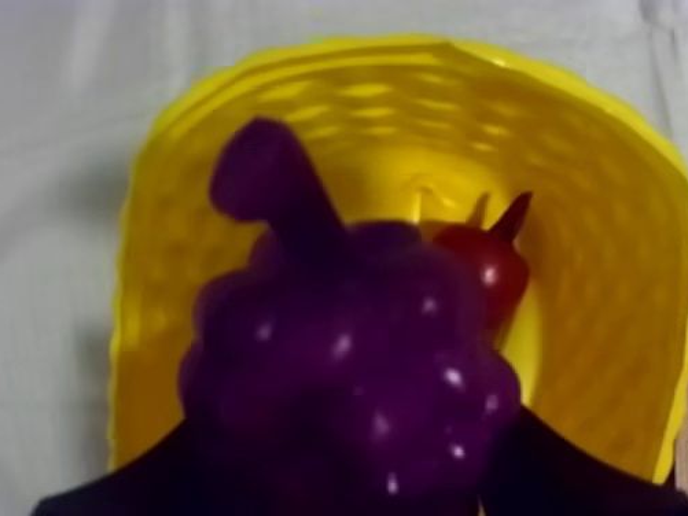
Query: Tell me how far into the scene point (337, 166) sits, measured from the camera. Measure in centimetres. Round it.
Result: roughly 24 cm
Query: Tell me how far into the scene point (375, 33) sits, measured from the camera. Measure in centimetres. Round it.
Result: roughly 26 cm
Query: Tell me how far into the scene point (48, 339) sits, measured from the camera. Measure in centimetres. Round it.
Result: roughly 30 cm
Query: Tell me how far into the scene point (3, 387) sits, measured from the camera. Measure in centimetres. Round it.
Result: roughly 31 cm
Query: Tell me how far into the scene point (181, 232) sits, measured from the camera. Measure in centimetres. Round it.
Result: roughly 20 cm
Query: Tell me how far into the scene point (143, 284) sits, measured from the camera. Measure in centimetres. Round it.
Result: roughly 19 cm
